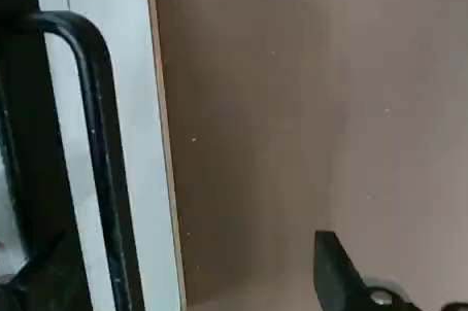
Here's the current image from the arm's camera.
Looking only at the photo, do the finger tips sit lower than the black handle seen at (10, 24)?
Yes.
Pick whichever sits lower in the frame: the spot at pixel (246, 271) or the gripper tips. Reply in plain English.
The spot at pixel (246, 271) is lower in the frame.
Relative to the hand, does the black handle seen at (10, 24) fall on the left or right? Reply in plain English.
Compared with the jaws, the black handle seen at (10, 24) is off to the left.
